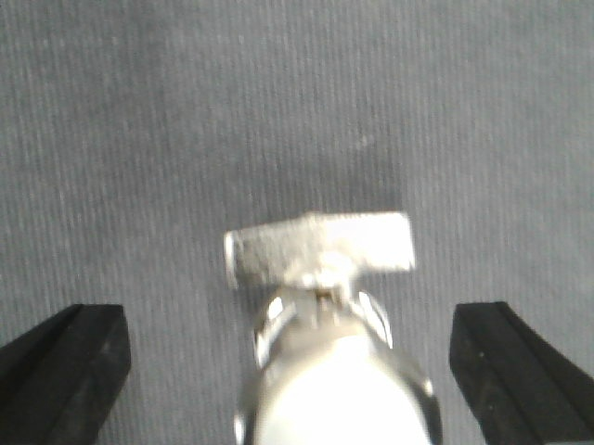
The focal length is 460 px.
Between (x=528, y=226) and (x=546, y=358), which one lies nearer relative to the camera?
(x=546, y=358)

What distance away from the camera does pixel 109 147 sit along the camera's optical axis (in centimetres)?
14.0

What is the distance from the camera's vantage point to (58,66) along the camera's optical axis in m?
0.138

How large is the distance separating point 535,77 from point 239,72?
3.69 inches

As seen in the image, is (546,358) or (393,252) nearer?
(546,358)

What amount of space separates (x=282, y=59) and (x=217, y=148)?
3.4 cm

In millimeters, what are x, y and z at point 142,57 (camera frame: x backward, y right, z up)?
(-139, -44, 44)

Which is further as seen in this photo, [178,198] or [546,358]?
[178,198]

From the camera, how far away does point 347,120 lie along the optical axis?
14.4cm

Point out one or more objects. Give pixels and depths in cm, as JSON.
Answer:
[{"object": "flat lever handle", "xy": [320, 248], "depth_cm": 12.3}, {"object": "blurred silver valve", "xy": [335, 370], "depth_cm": 9.5}]

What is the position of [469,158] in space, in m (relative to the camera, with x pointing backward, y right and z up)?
(-0.148, 0.059, 0.014)

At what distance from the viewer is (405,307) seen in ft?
0.495

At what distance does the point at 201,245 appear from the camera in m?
0.143

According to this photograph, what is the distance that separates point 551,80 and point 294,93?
0.083m

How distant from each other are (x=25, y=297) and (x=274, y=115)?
96 millimetres

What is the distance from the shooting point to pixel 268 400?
0.312 ft

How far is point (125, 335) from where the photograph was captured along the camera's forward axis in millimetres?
107

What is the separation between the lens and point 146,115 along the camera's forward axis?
0.461 ft
